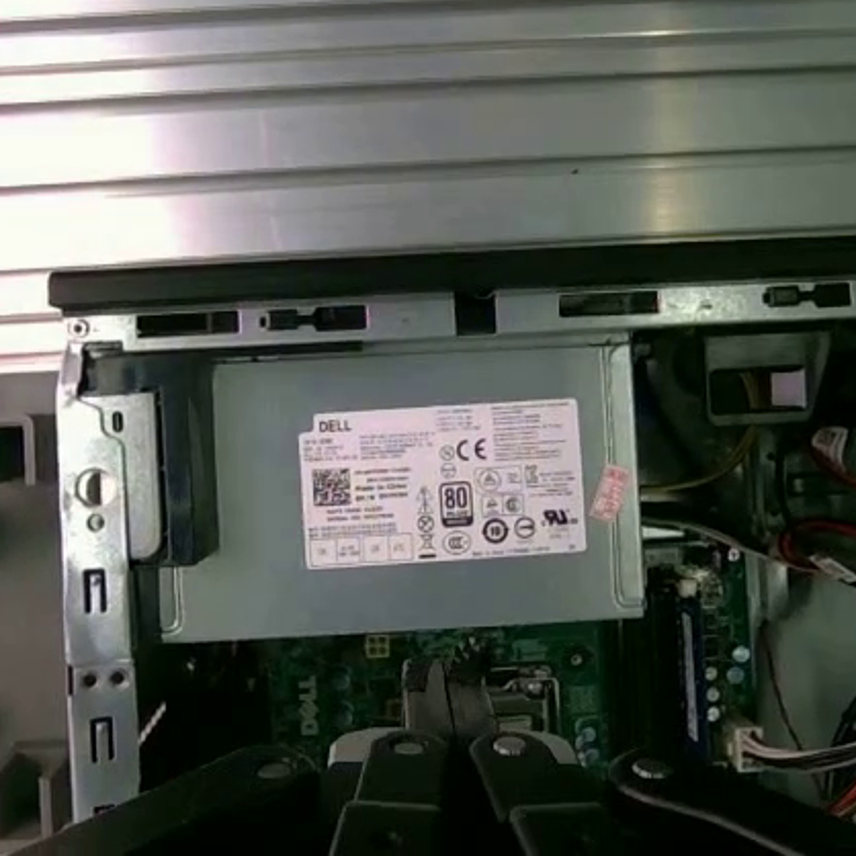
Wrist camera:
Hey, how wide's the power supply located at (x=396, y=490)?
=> 4.1 in
